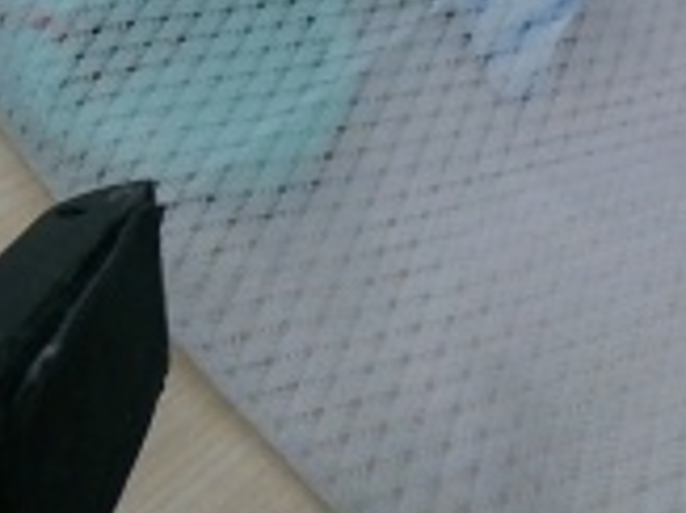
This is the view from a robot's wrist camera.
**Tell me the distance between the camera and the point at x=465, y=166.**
about 206mm

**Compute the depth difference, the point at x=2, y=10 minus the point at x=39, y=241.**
about 143mm

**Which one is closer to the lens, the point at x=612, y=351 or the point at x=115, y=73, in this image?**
the point at x=612, y=351

